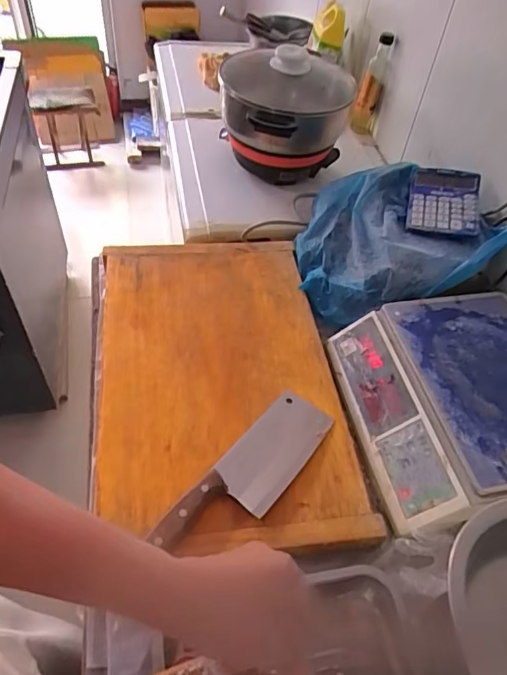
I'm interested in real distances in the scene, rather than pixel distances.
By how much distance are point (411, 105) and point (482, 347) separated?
0.780 metres

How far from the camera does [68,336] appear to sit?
189.1 cm

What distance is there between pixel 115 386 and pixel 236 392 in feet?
0.587

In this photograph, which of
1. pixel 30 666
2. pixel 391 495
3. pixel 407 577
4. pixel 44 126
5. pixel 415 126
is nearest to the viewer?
pixel 30 666

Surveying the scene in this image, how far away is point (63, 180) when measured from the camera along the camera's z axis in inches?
101.40

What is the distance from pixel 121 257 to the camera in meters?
0.920

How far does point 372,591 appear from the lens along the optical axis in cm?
59.1

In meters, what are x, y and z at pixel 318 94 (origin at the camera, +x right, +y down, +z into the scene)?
(0.144, -0.543, 1.097)

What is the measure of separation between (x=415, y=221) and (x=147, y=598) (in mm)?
744

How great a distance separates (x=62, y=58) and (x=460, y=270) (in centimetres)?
236.4

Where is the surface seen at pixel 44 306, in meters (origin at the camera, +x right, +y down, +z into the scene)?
(-0.751, -0.113, 1.763)

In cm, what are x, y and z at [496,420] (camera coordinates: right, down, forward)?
(33.0, 11.3, 66.7)

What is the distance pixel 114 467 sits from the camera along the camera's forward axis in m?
0.638

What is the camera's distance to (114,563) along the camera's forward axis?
0.334 meters

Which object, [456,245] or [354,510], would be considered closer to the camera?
[354,510]

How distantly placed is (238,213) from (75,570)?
1.010 meters

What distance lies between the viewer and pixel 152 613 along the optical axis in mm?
334

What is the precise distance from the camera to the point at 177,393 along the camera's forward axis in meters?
0.724

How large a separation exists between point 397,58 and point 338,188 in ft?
1.801

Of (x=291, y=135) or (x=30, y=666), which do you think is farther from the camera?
(x=291, y=135)

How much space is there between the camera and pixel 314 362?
0.786m

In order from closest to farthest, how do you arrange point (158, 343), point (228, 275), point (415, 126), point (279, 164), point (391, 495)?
point (391, 495) < point (158, 343) < point (228, 275) < point (279, 164) < point (415, 126)

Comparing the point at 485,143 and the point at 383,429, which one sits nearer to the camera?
the point at 383,429
